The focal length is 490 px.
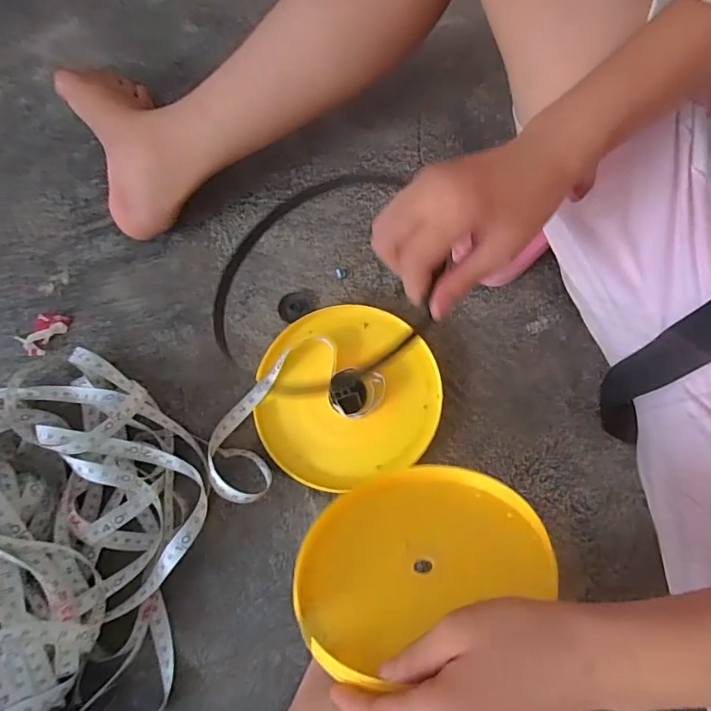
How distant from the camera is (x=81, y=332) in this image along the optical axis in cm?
44.7

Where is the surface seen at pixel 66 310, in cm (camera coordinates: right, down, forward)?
(-24.5, -3.9, 45.0)

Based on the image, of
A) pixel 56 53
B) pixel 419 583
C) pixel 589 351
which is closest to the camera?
pixel 419 583

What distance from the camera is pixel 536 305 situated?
0.423 meters

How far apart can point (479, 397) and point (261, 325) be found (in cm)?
19.8

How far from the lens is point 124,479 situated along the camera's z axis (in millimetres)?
359

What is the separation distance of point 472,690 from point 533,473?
222mm

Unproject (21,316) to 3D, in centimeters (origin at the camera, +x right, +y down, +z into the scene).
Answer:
(-27.8, -3.3, 44.5)

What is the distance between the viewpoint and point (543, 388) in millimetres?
403

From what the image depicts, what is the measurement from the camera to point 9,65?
52.3cm

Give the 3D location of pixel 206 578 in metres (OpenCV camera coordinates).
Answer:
(-0.111, 0.170, 0.388)

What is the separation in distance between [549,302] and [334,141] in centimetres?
25.5

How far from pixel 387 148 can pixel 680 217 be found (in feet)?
0.913

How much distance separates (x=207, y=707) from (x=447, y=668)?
0.804 ft

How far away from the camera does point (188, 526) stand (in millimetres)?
356

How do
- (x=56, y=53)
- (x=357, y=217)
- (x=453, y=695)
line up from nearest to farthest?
(x=453, y=695) < (x=357, y=217) < (x=56, y=53)

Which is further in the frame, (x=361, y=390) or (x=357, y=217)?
(x=357, y=217)

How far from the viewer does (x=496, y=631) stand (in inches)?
7.83

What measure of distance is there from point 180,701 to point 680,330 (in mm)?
421

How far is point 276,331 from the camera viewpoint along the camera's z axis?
437mm

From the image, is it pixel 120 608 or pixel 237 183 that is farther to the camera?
pixel 237 183

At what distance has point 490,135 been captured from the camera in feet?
1.543

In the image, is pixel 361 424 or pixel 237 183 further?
pixel 237 183
